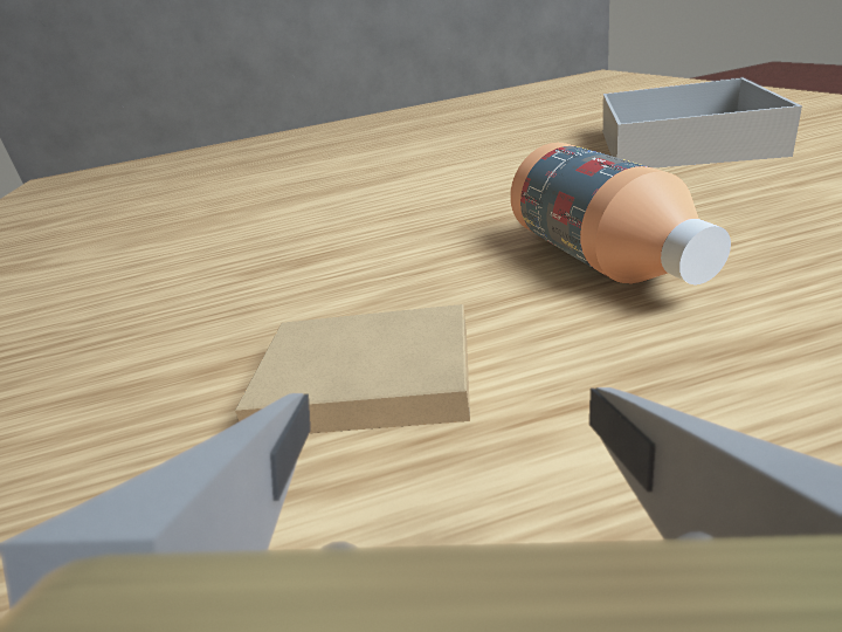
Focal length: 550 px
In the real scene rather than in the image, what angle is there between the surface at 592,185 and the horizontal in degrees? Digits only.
38
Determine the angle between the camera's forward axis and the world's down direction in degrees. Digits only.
61
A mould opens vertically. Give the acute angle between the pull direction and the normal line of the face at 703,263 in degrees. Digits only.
90
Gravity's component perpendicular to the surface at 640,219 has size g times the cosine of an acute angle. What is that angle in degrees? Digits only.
56
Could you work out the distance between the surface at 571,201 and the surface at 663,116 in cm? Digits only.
39.3
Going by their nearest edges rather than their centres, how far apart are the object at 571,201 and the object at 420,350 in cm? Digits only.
7.9
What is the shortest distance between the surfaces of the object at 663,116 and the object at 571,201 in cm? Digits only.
12.6
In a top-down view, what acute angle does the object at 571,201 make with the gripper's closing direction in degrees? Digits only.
72
